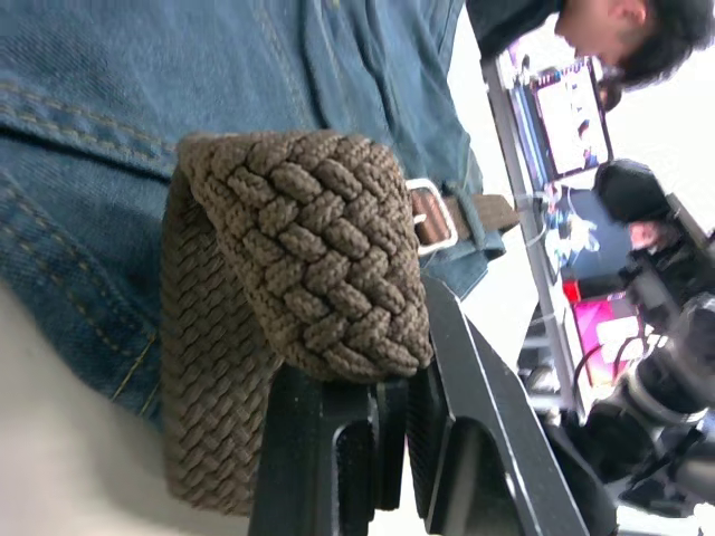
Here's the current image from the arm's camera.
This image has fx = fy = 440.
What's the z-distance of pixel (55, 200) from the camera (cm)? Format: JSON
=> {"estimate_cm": 9.6}
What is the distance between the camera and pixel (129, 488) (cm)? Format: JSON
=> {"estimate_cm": 10.3}
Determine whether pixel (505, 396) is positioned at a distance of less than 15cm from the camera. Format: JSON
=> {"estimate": true}
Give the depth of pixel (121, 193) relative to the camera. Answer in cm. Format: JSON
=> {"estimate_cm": 10.9}
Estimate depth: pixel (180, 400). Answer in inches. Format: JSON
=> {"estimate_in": 3.7}
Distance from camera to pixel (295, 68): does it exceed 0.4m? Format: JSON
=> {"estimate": false}
